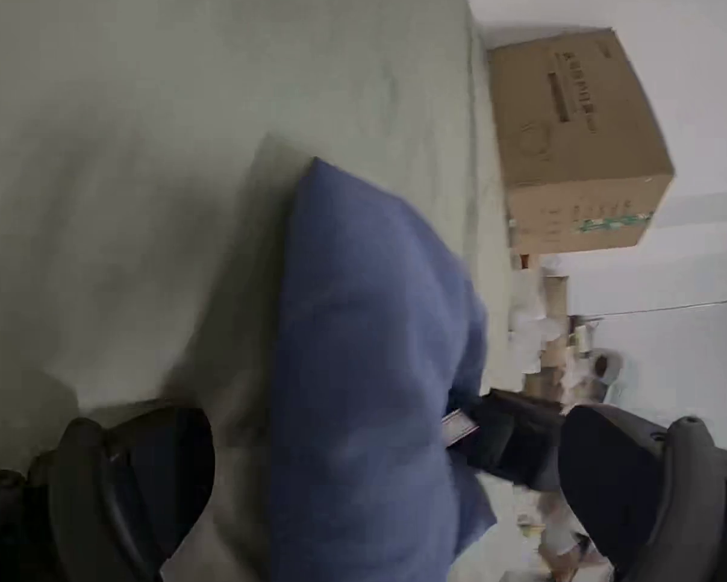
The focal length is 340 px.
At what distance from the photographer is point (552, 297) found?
167.2cm

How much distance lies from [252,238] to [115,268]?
1.96 inches

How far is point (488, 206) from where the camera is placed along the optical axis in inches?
21.73

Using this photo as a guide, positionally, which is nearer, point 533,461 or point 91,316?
point 91,316

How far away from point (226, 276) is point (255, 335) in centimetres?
2.3

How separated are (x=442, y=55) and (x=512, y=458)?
43.6 centimetres

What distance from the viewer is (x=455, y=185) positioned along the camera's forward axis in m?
0.350

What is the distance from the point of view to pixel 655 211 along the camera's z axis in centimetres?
76.8

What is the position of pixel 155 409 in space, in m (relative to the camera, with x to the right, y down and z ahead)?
(-0.055, 0.032, 0.077)

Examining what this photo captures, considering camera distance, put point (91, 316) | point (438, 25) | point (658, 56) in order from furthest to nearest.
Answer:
point (658, 56), point (438, 25), point (91, 316)

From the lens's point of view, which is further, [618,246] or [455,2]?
[618,246]

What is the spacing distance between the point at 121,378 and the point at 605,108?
3.635 feet

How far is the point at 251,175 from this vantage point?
0.111 m

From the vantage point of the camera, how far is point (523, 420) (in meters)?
0.168

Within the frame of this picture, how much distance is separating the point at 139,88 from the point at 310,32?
101 mm

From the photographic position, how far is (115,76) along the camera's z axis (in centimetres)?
6.4

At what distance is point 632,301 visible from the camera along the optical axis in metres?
2.314

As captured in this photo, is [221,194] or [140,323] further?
[221,194]

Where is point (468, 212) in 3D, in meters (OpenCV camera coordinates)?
(0.128, -0.095, 0.399)

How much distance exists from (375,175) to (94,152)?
0.150m

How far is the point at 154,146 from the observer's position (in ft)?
0.256

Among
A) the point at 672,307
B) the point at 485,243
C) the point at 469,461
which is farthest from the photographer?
the point at 672,307

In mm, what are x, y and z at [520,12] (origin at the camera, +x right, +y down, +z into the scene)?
(490, -877, 765)
